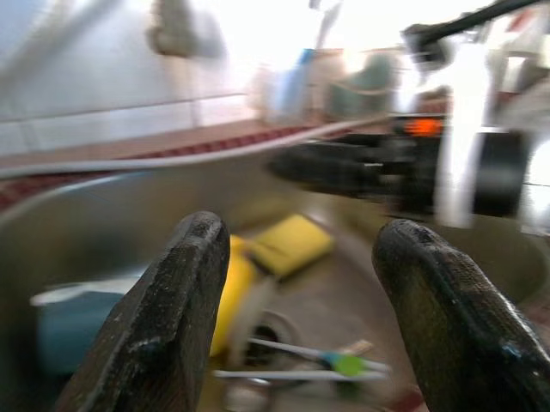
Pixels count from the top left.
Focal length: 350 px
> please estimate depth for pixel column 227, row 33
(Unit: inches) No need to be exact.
The camera is 17 in from pixel column 227, row 33.
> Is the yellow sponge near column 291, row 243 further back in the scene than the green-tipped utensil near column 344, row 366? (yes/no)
yes
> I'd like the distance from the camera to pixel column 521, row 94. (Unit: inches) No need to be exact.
Roughly 24 in.
